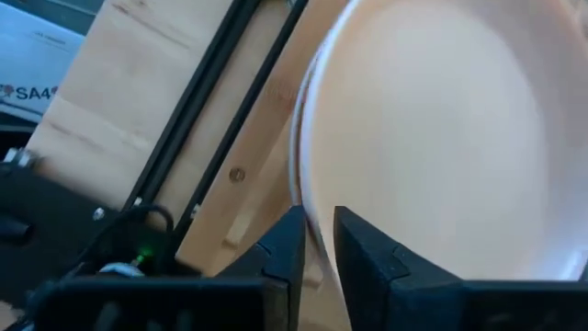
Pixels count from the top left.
range to the spot at (275, 50)	32.1 cm.
nearer item, the spot at (158, 129) vs the spot at (478, 261)	The spot at (478, 261).
the spot at (28, 269) z-depth	28.6 cm.
the spot at (478, 261)–the spot at (122, 154) distance	33.0 cm.
